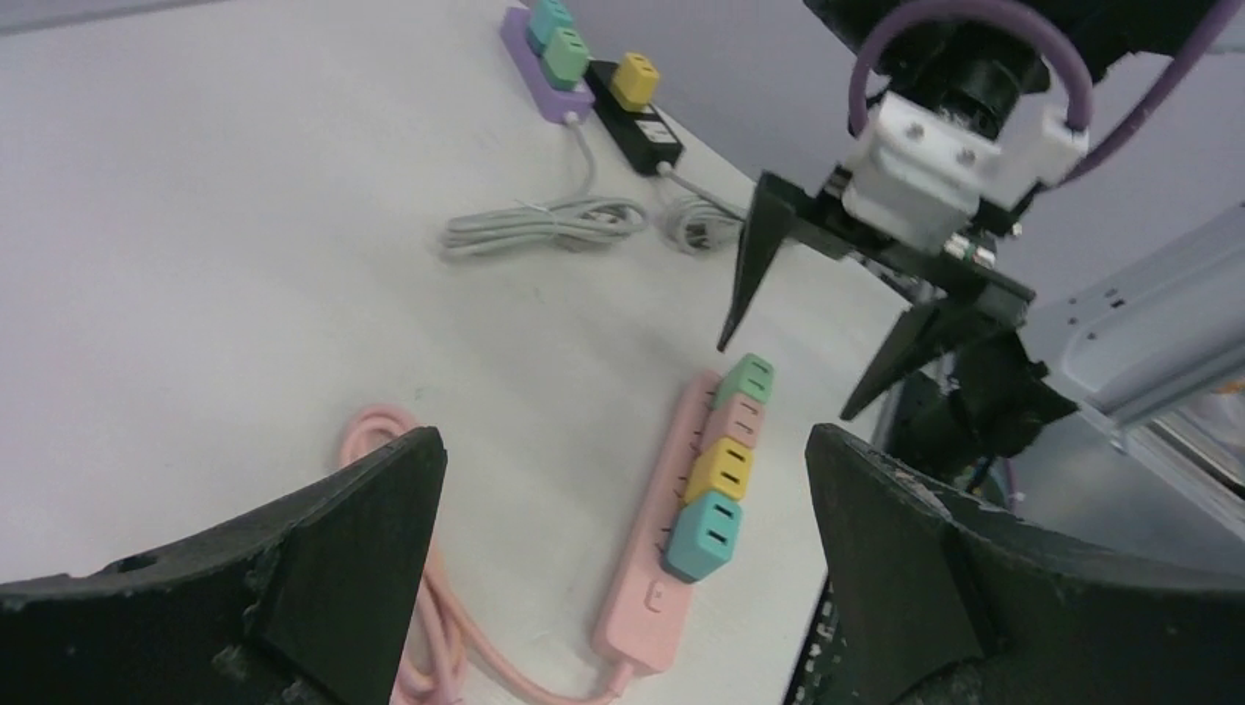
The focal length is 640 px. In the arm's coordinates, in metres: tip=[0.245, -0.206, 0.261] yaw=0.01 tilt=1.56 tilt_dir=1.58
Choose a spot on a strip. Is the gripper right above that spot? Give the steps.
Strip: pixel (654, 588)
Going straight down, the gripper lands at: (451, 667)
Error right in the image ≈ 0.107 m
Error up in the image ≈ 0.048 m
Image right, in the arm's axes = (cos(yaw), sin(yaw)) = (cos(0.01), sin(0.01)) = (1.000, 0.010)
Image up, in the arm's axes = (-sin(yaw), cos(yaw)) = (-0.010, 1.000)
Move = error right × image right + error up × image up = 0.107 × (1.000, 0.010) + 0.048 × (-0.010, 1.000) = (0.107, 0.049) m
Goal = tip + move = (0.245, -0.206) + (0.107, 0.049) = (0.352, -0.157) m
Length of the move = √(0.107² + 0.049²) = 0.118 m
Lined up (within 0.02 m)? 0.118 ≥ 0.02, so no
